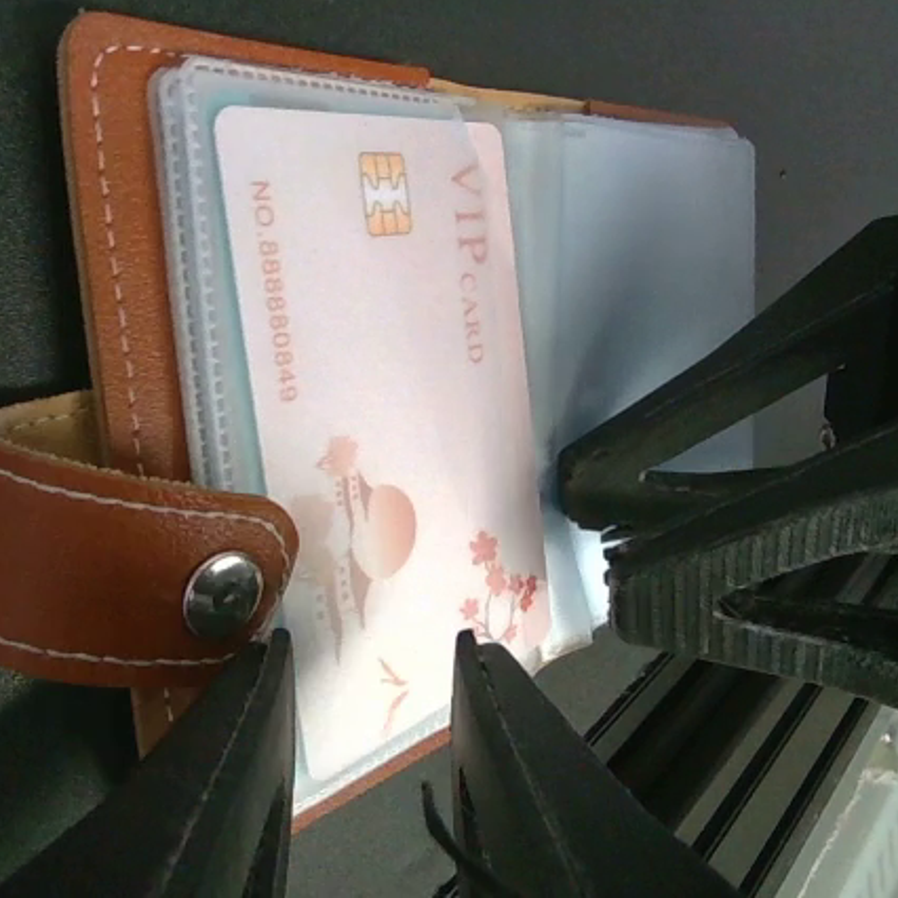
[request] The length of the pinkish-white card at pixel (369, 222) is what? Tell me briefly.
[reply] Approximately 8.7cm.
